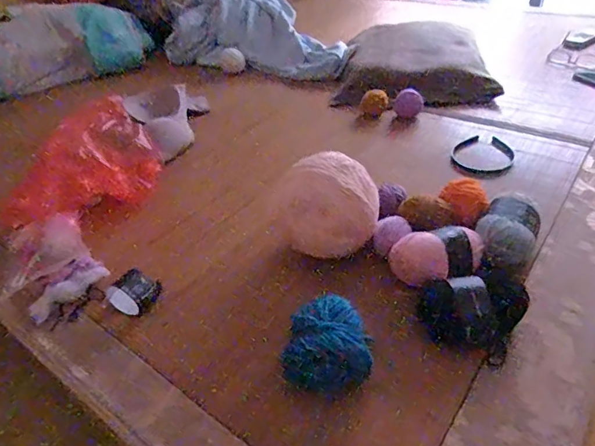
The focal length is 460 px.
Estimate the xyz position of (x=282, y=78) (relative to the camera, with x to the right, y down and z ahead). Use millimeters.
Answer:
(-43, -425, 1356)

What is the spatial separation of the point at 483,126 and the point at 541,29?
0.777 metres

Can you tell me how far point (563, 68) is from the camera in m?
1.202

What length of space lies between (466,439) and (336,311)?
0.619 feet

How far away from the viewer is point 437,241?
62.8 cm

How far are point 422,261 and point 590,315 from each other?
0.216 metres

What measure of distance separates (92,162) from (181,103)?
436 mm

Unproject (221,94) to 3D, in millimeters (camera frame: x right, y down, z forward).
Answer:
(-206, -346, 1249)

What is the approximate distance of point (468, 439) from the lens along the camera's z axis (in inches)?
18.72

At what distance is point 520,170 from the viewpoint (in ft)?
2.786

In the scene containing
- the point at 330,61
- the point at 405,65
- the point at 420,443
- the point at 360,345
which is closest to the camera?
the point at 420,443

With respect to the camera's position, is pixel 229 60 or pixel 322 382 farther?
pixel 229 60

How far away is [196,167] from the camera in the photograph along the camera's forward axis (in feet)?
3.551

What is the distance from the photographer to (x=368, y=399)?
50.5 centimetres

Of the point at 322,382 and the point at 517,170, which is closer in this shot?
the point at 322,382

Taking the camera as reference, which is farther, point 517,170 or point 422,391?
point 517,170

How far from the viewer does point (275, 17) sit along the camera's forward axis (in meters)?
1.502

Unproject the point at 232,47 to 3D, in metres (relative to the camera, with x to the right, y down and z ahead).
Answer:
(-0.206, -0.555, 1.460)

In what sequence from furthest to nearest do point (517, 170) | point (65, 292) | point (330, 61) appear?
point (330, 61) > point (517, 170) > point (65, 292)

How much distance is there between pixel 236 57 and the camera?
4.711ft

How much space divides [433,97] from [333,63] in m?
0.387

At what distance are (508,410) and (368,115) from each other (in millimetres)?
755

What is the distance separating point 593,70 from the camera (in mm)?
1173
